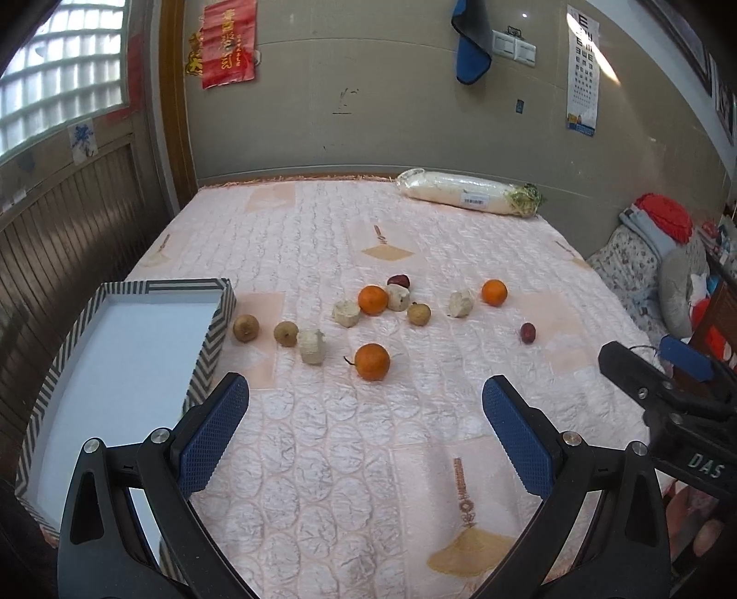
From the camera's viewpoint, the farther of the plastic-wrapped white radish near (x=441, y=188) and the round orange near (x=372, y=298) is the plastic-wrapped white radish.
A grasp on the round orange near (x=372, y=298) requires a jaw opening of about 3.3 cm.
